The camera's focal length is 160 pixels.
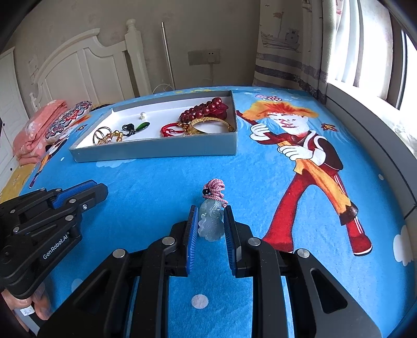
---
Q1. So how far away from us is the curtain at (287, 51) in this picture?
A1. 42.5 centimeters

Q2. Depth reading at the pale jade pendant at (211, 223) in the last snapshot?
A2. 12.0 centimeters

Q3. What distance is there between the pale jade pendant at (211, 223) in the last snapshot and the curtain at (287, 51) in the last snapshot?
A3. 65.0 centimeters

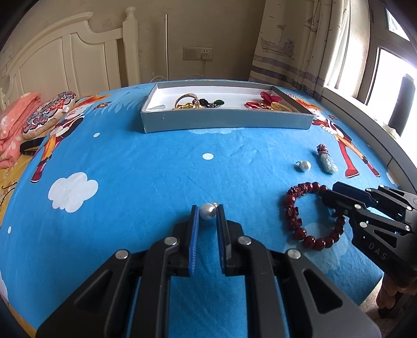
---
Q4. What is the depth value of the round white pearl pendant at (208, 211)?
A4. 12.0 centimeters

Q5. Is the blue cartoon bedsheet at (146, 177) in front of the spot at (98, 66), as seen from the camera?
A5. Yes

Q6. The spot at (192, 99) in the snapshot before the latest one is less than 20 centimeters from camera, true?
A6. No

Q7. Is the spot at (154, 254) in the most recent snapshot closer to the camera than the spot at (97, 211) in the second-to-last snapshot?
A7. Yes

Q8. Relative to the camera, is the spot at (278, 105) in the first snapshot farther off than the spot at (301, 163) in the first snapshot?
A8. Yes

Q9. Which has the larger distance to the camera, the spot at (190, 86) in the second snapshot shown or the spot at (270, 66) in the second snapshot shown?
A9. The spot at (270, 66) in the second snapshot shown

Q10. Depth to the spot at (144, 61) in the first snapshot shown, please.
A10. 74.1 centimeters

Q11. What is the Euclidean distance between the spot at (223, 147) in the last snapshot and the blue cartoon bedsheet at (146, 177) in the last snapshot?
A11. 10.1 centimeters

